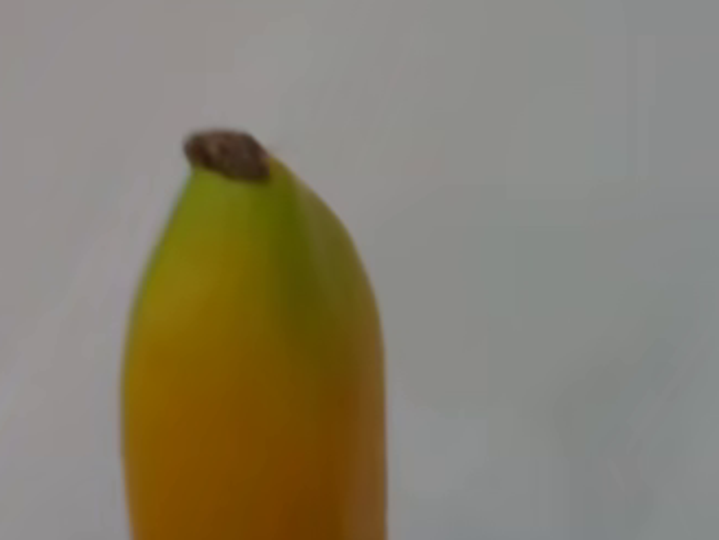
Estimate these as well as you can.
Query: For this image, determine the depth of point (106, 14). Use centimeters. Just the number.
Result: 45.4
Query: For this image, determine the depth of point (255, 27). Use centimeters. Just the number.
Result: 42.8
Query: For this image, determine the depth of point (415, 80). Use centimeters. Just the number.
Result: 39.1
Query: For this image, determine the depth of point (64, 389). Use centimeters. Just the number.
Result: 34.5
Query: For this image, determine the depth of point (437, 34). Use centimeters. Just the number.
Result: 40.2
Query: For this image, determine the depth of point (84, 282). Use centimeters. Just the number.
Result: 37.1
